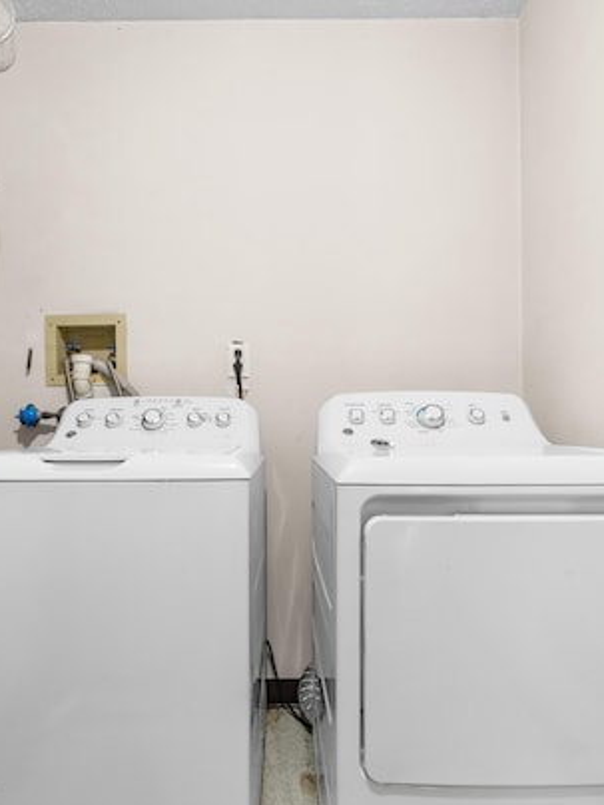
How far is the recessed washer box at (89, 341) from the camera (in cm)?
171.4
